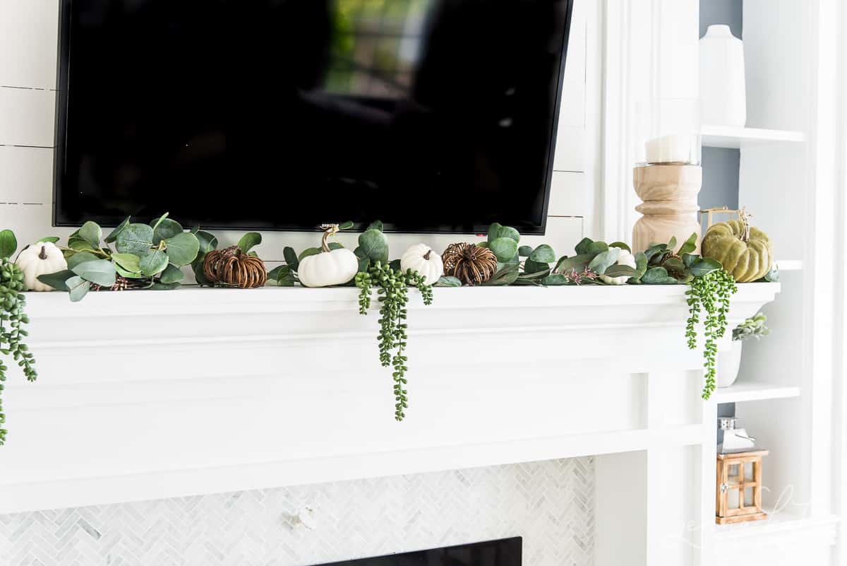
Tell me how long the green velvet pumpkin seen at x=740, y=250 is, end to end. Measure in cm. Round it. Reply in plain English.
A ruler laid along the green velvet pumpkin seen at x=740, y=250 would read about 17 centimeters.
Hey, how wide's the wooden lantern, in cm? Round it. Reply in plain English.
The real width of the wooden lantern is roughly 12 centimeters.
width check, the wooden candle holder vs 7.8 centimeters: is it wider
Yes.
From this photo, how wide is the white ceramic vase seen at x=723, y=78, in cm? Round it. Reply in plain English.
From the image, the width of the white ceramic vase seen at x=723, y=78 is estimated at 12 centimeters.
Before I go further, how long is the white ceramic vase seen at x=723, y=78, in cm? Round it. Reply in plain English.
In the real world, the longest dimension of the white ceramic vase seen at x=723, y=78 is about 27 centimeters.
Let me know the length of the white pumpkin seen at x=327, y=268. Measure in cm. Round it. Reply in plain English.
Judging from the image, the white pumpkin seen at x=327, y=268 is about 13 centimeters long.
